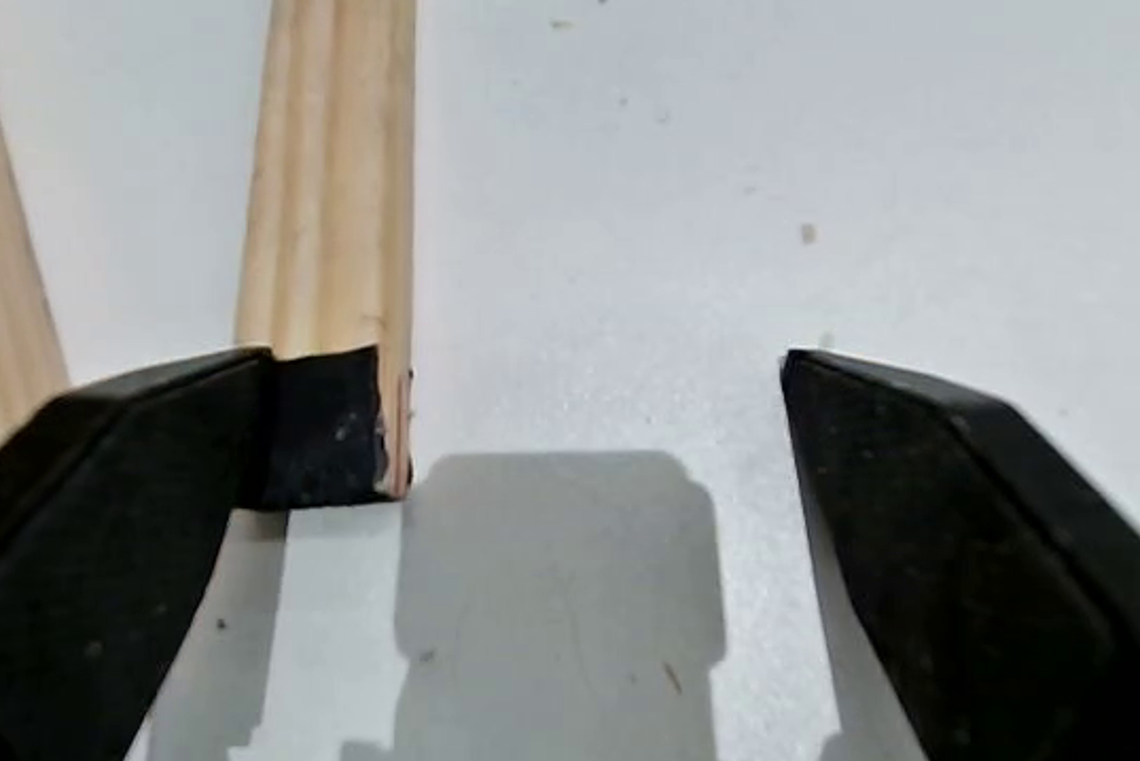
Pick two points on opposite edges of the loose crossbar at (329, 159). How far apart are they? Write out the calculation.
True span ≈ 2.6 cm
Edges: (254, 159), (411, 160)
Span in pixels = √((411 − 254)² + (160 − 159)²) = 157 px
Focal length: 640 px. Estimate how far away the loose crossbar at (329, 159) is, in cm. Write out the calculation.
Distance = focal length × true span / span in pixels = 640 × 2.6 / 157 = 10.6 cm
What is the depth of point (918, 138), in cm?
10.5
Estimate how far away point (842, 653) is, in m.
0.08
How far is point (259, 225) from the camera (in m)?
0.10
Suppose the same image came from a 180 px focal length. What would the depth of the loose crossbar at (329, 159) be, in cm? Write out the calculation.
Distance = focal length × true span / span in pixels = 180 × 2.6 / 157 = 3.0 cm
